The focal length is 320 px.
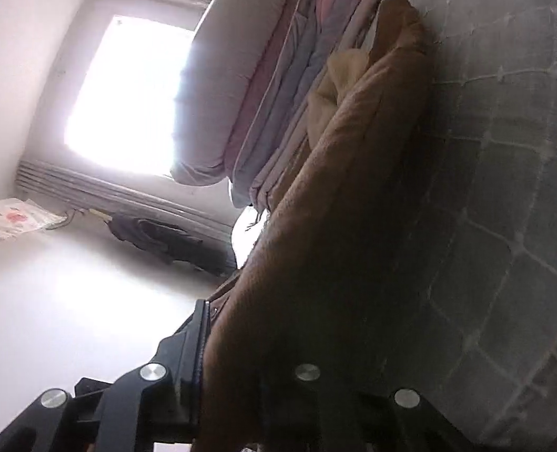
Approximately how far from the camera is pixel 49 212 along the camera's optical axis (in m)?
2.17

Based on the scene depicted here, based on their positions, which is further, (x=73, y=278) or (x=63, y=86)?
(x=63, y=86)

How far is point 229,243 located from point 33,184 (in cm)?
194.0

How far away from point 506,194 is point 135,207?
275.9 cm

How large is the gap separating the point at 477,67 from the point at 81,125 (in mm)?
2986

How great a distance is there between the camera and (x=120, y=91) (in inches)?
95.53

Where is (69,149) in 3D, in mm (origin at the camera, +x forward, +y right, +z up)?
(2412, -1844, 713)

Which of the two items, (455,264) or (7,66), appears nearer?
(455,264)

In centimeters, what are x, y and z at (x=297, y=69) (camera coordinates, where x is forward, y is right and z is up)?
(85.8, 6.8, 44.9)

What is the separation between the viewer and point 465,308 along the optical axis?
0.19 meters

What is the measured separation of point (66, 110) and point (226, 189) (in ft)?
5.53

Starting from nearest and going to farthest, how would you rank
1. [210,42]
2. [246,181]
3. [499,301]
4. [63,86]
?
[499,301] < [210,42] < [246,181] < [63,86]

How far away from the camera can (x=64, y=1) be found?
191.7 centimetres

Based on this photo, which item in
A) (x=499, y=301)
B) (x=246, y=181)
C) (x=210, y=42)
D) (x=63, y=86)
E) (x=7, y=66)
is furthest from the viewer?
(x=63, y=86)

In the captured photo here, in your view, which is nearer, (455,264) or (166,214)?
(455,264)

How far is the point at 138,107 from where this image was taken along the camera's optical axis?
8.143 ft

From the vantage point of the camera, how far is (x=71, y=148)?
2.42m

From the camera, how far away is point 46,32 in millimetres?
1896

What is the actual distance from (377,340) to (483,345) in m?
0.12

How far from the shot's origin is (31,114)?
219.6 centimetres

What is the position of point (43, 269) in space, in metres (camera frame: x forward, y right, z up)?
(1.605, -1.431, -0.266)

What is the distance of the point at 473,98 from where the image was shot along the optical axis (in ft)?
0.81

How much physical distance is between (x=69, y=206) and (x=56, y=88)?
3.823ft
